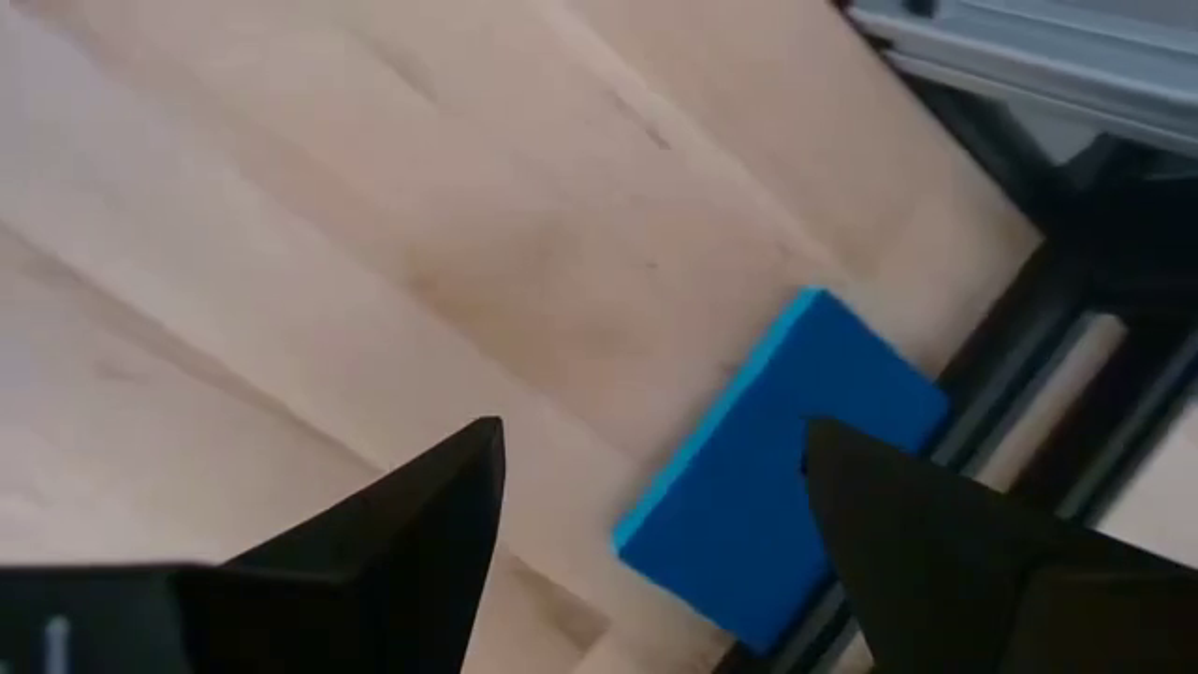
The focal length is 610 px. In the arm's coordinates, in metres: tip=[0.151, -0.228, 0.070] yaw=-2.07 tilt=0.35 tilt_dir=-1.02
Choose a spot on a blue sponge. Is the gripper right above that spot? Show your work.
Blue sponge: pixel (783, 459)
Going straight down, the gripper lands at: (591, 390)
Error right in the picture ≈ 0.063 m
Error up in the picture ≈ -0.024 m
Picture right, in the arm's axes = (cos(yaw), sin(yaw)) = (cos(-2.07), sin(-2.07)) = (-0.479, -0.878)
Picture up, in the arm's axes = (-sin(yaw), cos(yaw)) = (0.878, -0.479)
Move = error right × picture right + error up × picture up = 0.063 × (-0.479, -0.878) + (-0.024) × (0.878, -0.479) = (-0.051, -0.044) m
New position = tip + move = (0.151, -0.228) + (-0.051, -0.044) = (0.100, -0.272) m
Length of the move = √((-0.051)² + (-0.044)²) = 0.067 m
Lined up (within 0.02 m)? 0.067 ≥ 0.02, so no
